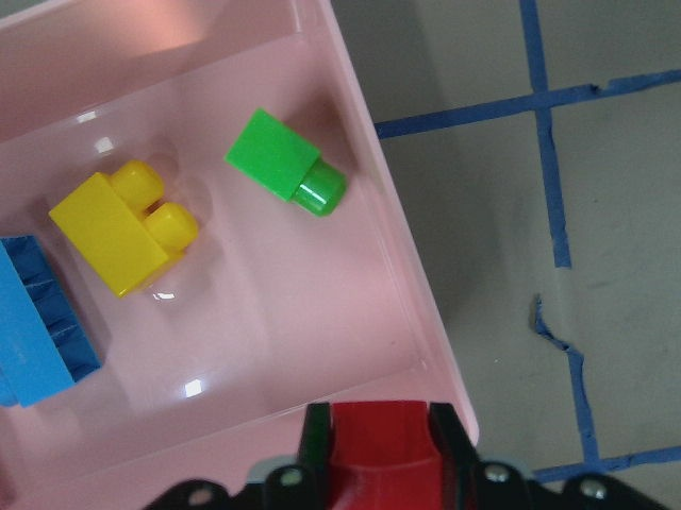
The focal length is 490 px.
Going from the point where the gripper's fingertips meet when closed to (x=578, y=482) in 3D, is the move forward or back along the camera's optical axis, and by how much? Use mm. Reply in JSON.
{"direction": "back", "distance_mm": 53}

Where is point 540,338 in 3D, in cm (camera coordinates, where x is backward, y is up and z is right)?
(-31.5, -5.3, 12.5)

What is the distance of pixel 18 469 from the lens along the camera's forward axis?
324mm

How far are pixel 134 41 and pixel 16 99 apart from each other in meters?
0.07

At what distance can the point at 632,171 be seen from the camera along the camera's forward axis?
0.30 m

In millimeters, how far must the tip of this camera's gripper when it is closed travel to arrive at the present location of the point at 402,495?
34

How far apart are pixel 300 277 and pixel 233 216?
0.06 meters

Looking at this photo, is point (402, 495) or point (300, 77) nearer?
point (402, 495)

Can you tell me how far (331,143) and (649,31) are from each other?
0.20 metres

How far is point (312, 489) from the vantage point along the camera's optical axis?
107 mm

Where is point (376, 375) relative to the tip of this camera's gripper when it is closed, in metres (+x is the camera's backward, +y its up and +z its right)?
(-0.155, -0.019, 0.009)

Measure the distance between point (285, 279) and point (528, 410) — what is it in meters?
0.18

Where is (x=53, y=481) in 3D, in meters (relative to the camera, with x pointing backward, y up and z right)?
(-0.325, -0.150, -0.191)

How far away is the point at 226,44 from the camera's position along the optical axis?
0.28 metres

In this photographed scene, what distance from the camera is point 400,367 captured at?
0.31 metres

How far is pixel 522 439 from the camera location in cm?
32.1

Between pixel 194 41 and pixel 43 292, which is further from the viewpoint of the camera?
pixel 43 292

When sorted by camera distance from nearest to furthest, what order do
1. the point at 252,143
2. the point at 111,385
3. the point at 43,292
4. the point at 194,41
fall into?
the point at 252,143 → the point at 194,41 → the point at 43,292 → the point at 111,385

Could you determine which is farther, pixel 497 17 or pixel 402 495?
pixel 497 17

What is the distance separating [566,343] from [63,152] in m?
0.34

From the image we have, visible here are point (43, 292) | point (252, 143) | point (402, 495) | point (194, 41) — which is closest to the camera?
point (402, 495)

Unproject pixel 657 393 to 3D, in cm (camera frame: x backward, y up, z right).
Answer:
(-31.7, -8.9, 20.2)

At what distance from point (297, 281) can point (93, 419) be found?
16.1cm

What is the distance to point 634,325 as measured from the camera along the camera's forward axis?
313 millimetres

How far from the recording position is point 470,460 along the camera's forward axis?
121 mm

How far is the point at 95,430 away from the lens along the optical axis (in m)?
0.32

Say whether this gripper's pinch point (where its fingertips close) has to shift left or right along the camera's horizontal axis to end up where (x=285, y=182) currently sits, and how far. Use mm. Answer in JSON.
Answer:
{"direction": "left", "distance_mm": 40}
